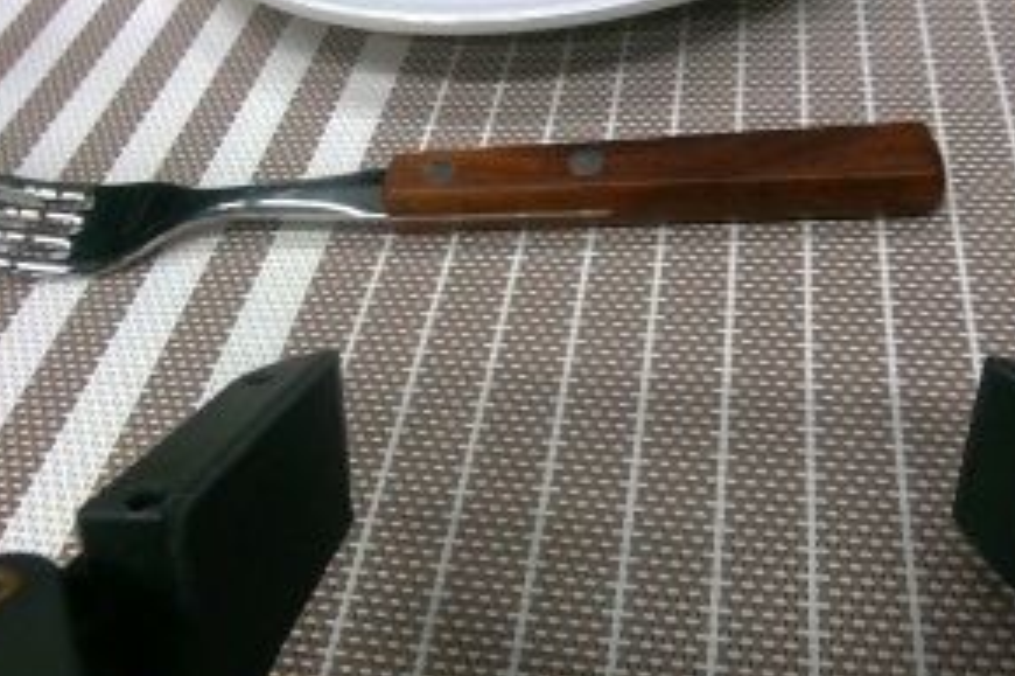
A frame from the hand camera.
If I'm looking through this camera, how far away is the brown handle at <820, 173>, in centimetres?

It's 13.0 cm away.

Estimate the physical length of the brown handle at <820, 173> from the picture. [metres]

0.097 m end to end.

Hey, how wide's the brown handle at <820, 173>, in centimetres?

It measures about 1.4 cm.

